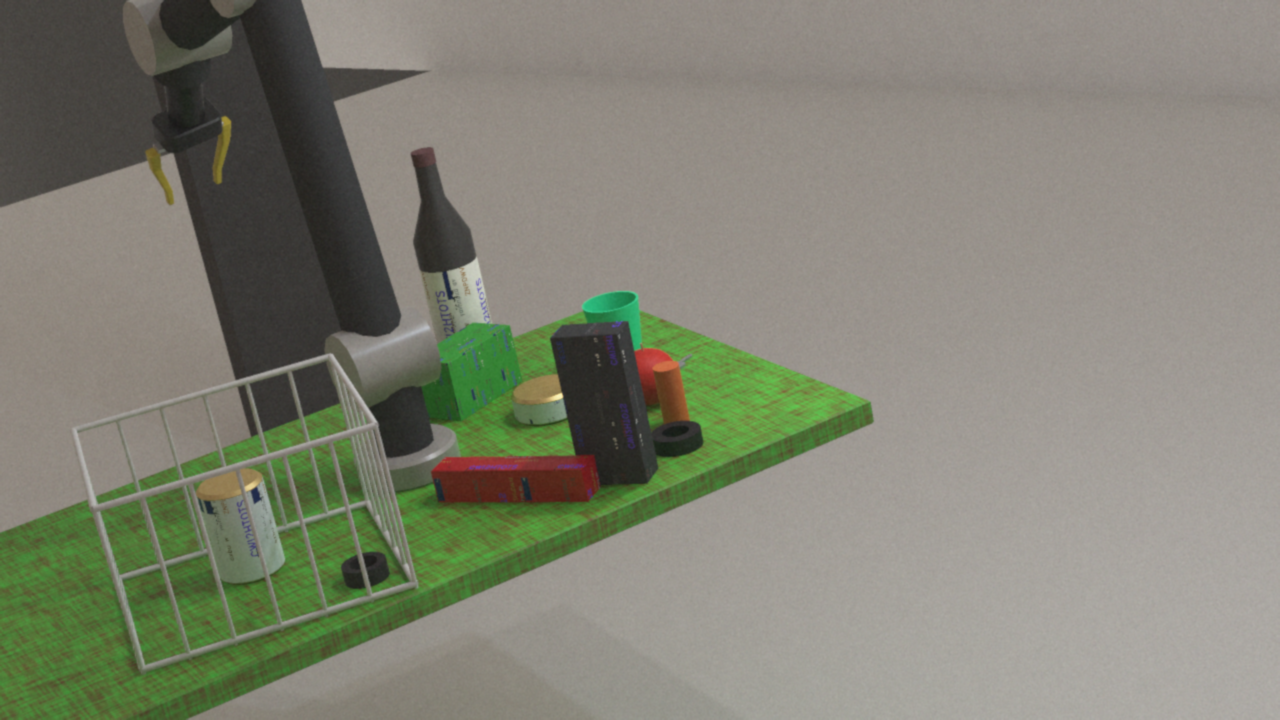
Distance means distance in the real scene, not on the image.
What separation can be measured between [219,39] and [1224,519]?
1.737 m

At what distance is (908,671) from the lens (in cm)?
329.7

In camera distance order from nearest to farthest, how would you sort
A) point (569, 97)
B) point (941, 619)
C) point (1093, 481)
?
point (941, 619), point (1093, 481), point (569, 97)

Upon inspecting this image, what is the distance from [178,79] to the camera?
2828 mm

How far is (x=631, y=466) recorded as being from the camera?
253.2cm

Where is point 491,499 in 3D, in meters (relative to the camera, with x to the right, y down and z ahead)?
(-0.168, 0.157, 2.567)

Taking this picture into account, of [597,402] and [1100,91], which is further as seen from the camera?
[1100,91]

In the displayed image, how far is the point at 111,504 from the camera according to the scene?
2267 mm

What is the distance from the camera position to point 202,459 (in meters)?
2.868

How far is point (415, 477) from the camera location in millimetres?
2638

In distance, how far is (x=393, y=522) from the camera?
242.2 cm

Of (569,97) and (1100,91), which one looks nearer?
(1100,91)

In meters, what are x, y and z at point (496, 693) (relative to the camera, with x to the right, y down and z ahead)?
(-0.219, 0.509, 3.472)

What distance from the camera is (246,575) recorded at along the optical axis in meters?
2.480

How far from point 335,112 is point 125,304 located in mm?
3307

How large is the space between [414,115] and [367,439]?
469.1 centimetres

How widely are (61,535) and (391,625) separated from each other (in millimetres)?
556
